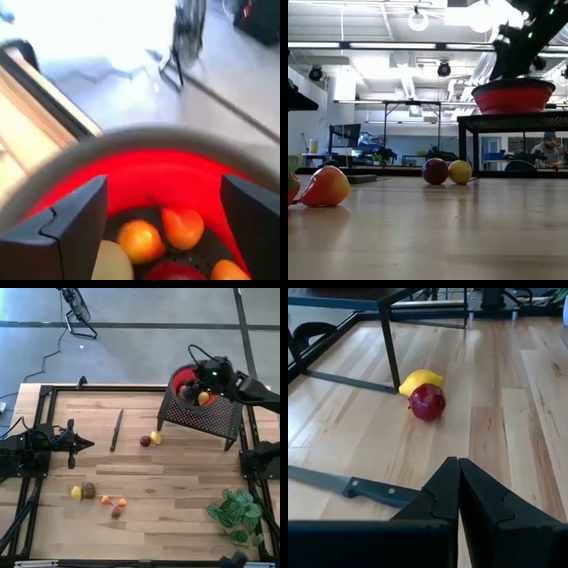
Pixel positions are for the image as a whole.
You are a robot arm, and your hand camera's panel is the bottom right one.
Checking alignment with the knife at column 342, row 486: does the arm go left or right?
Left.
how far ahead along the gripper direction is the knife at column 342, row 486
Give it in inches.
Approximately 4.9 inches.
